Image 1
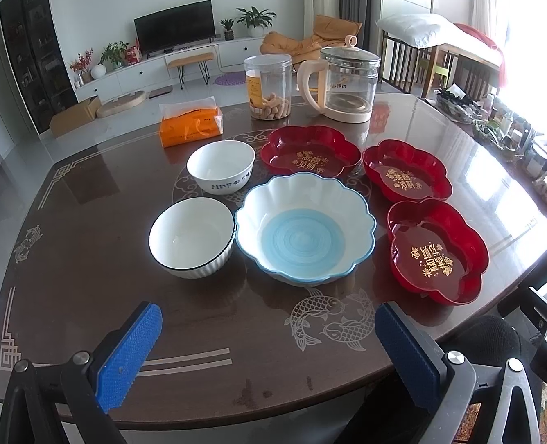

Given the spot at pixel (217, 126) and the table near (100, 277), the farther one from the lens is the spot at pixel (217, 126).
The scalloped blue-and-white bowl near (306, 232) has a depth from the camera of 35.3 cm.
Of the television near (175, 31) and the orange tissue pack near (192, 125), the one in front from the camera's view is the orange tissue pack.
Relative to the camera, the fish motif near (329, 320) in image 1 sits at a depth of 28.0 cm.
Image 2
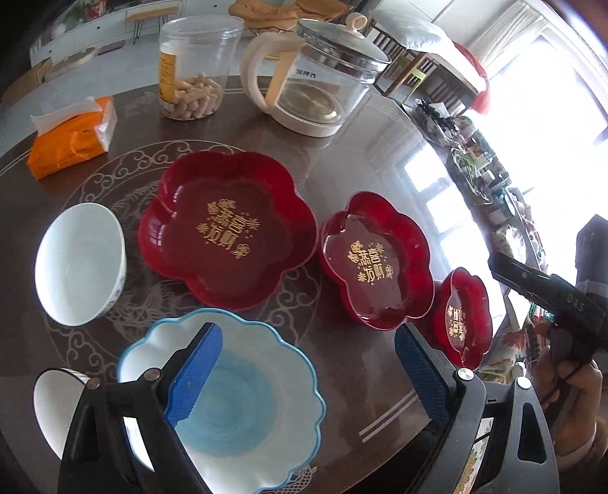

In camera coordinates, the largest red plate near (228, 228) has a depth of 24.7 cm.
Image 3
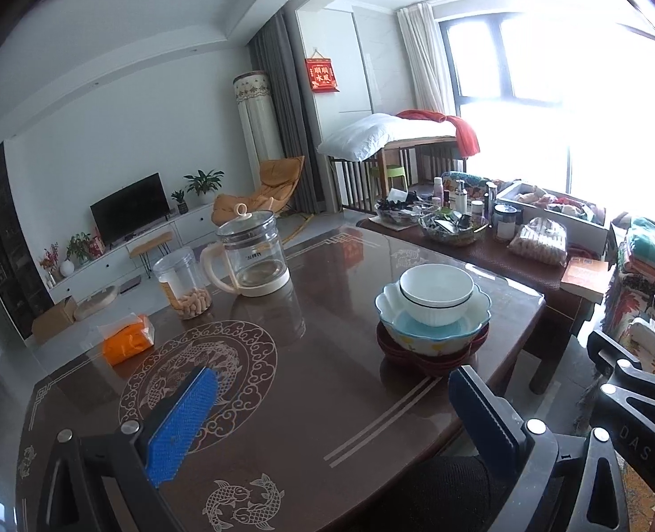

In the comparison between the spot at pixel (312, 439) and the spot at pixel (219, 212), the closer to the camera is the spot at pixel (312, 439).
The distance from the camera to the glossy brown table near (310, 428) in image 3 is 33.1 cm.
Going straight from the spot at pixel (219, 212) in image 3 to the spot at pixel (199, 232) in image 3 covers 66.6 cm.
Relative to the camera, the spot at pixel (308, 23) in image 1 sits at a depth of 215.0 cm.
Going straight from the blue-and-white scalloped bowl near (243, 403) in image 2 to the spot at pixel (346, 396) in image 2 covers 12.1 cm.
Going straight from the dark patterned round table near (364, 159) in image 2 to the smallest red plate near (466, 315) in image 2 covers 35.0 cm.
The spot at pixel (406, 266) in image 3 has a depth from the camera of 66.8 cm.
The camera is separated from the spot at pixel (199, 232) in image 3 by 274.8 cm.
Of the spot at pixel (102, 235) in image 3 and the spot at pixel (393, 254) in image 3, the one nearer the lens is the spot at pixel (393, 254) in image 3.
